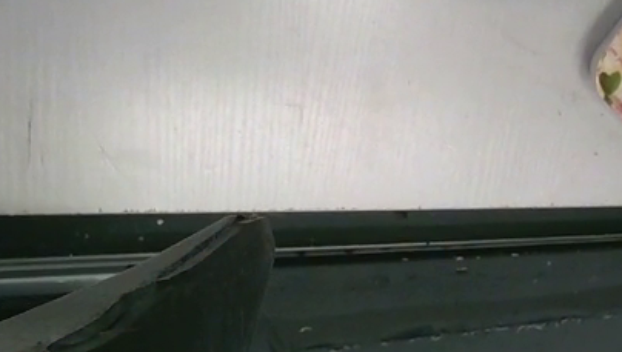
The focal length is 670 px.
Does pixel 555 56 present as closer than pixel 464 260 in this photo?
Yes

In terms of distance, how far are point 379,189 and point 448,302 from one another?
111 millimetres

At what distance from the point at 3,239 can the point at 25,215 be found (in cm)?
1.6

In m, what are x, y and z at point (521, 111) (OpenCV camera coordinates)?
(0.133, -0.041, 0.409)

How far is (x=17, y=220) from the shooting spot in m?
0.366

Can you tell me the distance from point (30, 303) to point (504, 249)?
29.1 centimetres

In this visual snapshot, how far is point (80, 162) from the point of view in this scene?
0.360 metres

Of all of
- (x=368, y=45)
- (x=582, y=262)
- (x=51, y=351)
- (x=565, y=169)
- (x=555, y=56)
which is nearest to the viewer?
(x=51, y=351)

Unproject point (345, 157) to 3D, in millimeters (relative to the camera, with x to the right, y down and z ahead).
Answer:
(21, -11, 393)

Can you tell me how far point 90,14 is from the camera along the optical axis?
1.086ft

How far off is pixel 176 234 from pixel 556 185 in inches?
9.70

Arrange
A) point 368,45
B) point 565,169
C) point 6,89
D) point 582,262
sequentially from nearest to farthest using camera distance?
point 6,89 < point 368,45 < point 565,169 < point 582,262

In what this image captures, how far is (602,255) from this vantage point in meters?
0.485

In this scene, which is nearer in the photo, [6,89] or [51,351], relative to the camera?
[51,351]

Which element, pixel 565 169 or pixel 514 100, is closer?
pixel 514 100

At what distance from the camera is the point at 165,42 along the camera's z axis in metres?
0.343

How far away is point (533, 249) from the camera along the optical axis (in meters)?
0.470

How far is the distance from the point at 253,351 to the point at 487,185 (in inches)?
7.07

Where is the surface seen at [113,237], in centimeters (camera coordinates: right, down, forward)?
(-10.1, 3.2, 38.3)

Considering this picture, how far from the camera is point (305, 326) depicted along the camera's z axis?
43.8 centimetres

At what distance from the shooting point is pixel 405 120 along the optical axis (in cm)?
39.2

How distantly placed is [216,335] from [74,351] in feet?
0.144

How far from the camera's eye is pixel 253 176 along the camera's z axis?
384 millimetres
